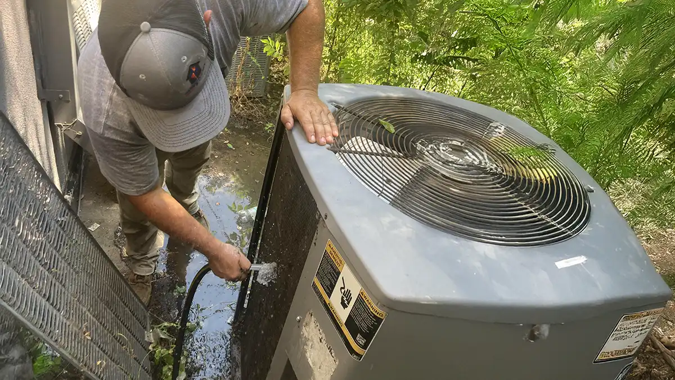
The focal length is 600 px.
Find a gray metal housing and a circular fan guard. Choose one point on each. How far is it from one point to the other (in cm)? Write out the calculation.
Gray metal housing: at (468, 263), depth ≈ 104.6 cm
Circular fan guard: at (459, 171), depth ≈ 127.4 cm
Offset across the image ≈ 17.1 cm
Depth offset = 127.4 - 104.6 = 22.8 cm
Distance = √(offset across the image² + depth offset²) = √(17.1² + 22.8²) = 28.5 cm
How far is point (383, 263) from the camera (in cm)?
100.4
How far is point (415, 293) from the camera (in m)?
0.98
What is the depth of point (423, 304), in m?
0.97
